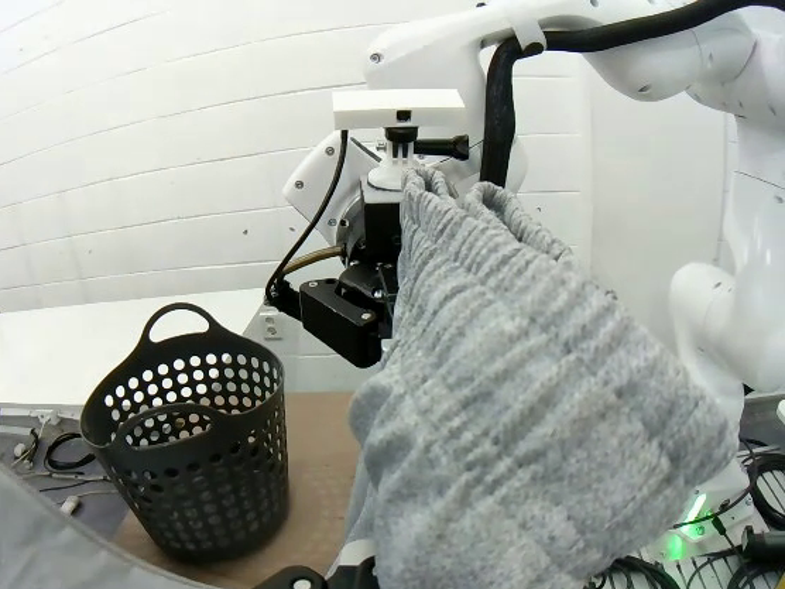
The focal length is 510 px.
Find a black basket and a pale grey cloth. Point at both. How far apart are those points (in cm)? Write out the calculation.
Black basket: pixel (206, 377), depth ≈ 67.0 cm
Pale grey cloth: pixel (535, 437), depth ≈ 7.7 cm
Gap across the image ≈ 20.2 cm
Depth gap = 67.0 − 7.7 = 59.3 cm
Total distance = √(gap across the image² + depth gap²) = √(20.2² + 59.3²) = 62.6 cm
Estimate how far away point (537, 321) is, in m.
0.09
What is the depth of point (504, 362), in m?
0.08
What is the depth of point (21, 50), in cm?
161.8
